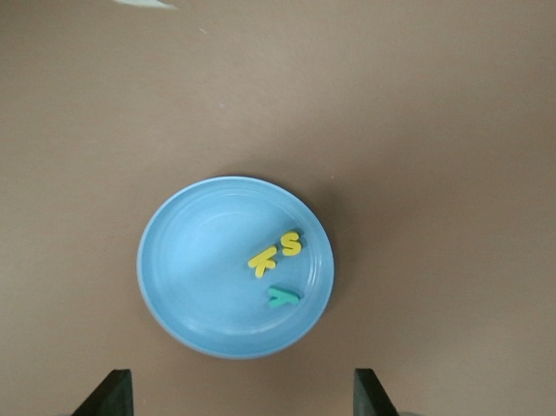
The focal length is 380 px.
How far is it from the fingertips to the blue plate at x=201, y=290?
9.8 in
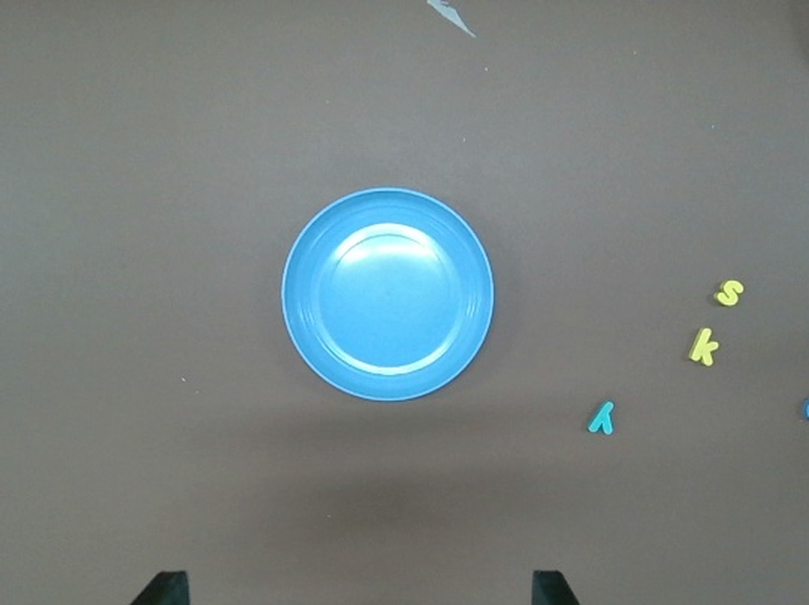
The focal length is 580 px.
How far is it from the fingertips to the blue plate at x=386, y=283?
16.4 in
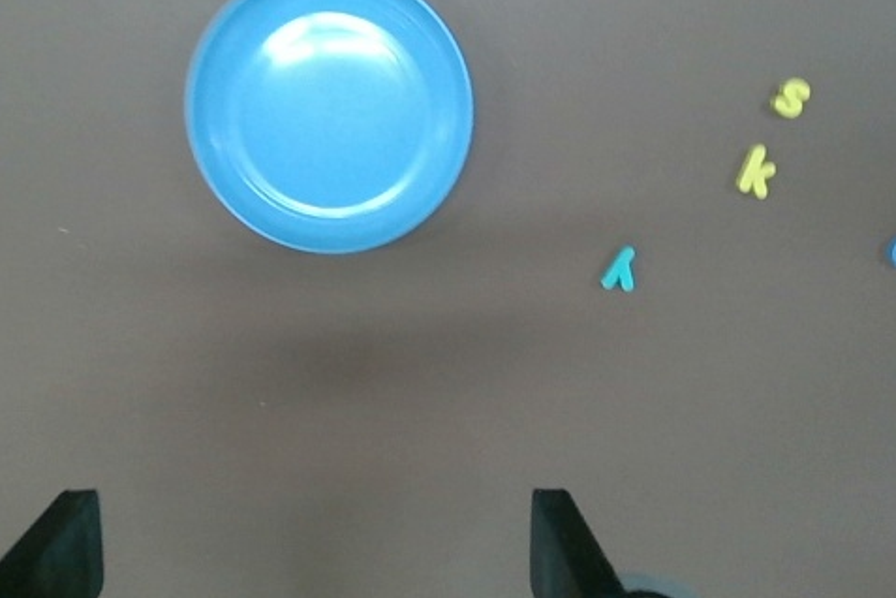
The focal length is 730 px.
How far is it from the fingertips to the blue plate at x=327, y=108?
15.2 in
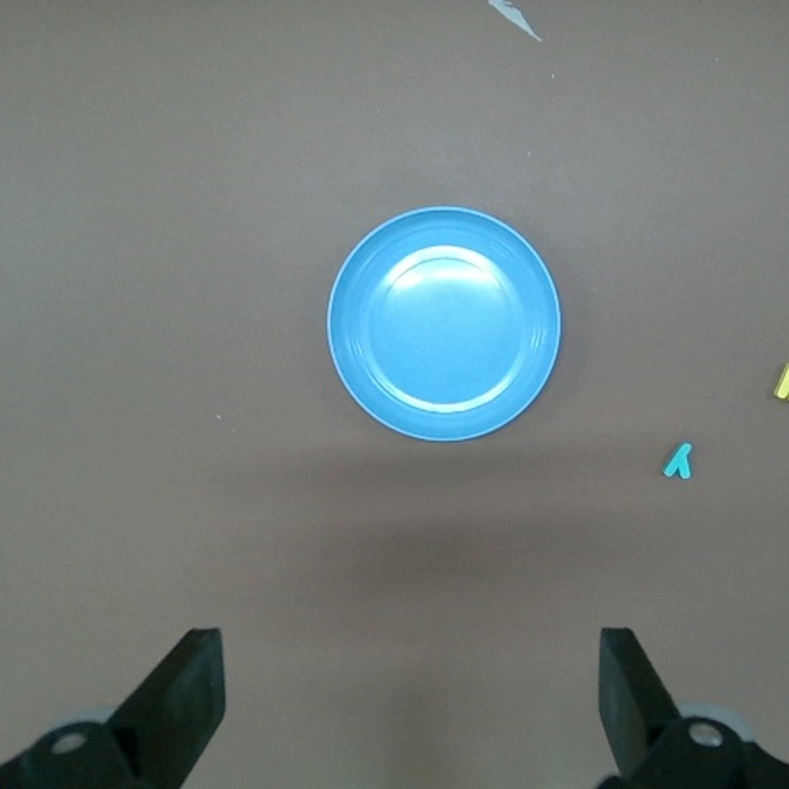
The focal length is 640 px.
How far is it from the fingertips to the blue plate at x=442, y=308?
16.4 in
